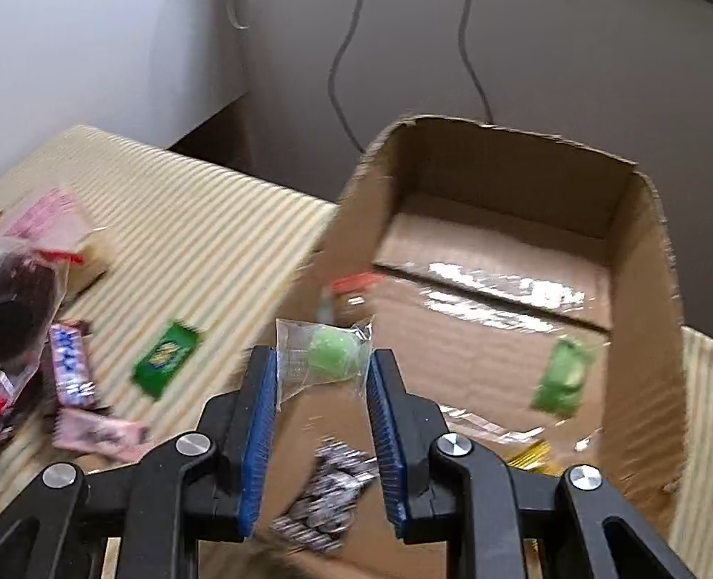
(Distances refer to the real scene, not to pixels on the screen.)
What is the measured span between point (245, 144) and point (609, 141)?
618 mm

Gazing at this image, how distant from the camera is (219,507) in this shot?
6.8 cm

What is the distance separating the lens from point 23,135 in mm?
377

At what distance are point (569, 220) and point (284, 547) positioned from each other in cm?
26.1

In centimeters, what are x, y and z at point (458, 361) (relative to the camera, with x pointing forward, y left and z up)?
(22.7, -5.4, -3.8)

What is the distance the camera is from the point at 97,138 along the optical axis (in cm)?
38.3

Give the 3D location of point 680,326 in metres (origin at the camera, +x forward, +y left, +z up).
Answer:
(0.160, -0.147, -0.020)

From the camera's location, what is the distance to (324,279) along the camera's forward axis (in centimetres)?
21.4

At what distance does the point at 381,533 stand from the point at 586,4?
495 millimetres

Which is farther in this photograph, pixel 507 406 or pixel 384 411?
pixel 507 406

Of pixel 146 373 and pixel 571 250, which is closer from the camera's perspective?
pixel 146 373

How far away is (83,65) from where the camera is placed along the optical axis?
1.334 ft

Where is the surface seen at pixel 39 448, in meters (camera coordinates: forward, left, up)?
(0.190, 0.174, -0.095)

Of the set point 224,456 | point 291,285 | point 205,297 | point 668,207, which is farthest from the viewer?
point 668,207

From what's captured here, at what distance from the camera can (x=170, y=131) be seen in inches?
23.08

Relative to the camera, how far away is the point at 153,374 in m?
0.223

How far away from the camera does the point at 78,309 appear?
252 mm

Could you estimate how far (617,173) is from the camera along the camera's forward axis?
9.55 inches

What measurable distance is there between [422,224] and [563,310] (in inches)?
4.26

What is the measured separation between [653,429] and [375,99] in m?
0.534

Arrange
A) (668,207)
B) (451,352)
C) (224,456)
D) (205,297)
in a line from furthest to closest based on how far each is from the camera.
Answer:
(668,207)
(205,297)
(451,352)
(224,456)

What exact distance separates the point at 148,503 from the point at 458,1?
1.733 feet

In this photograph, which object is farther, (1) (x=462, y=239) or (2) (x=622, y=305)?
(1) (x=462, y=239)
